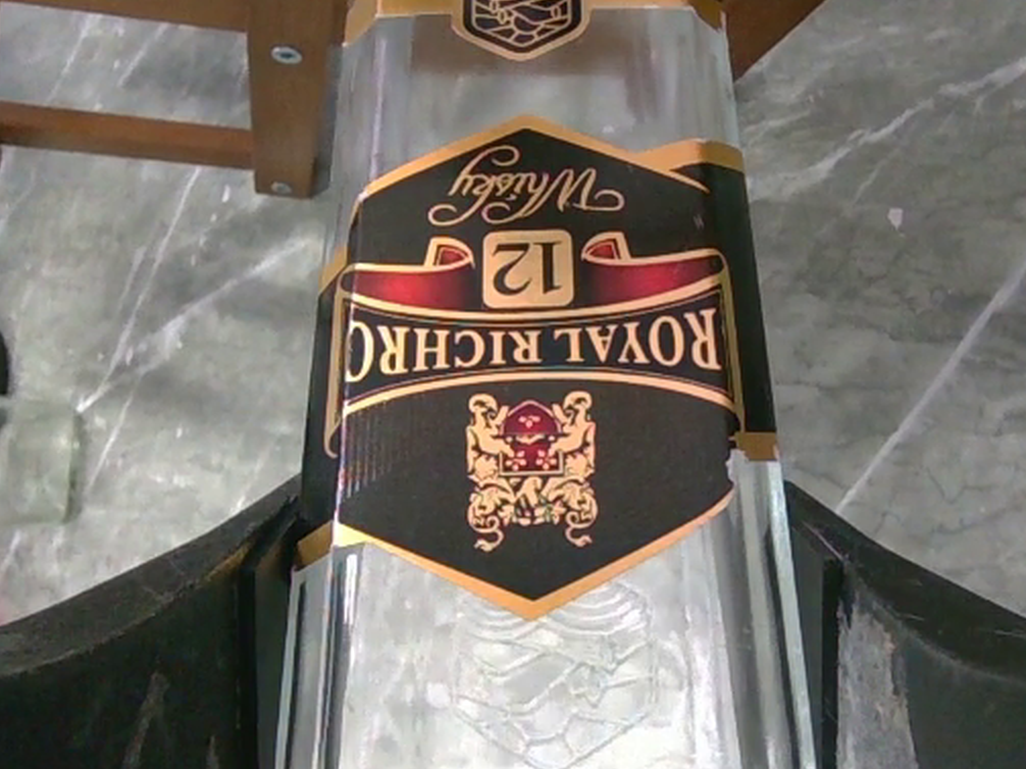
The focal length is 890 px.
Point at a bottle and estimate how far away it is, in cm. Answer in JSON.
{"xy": [545, 725], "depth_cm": 9.9}
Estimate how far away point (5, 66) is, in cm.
45.1
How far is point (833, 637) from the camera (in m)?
0.11
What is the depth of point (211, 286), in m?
0.36
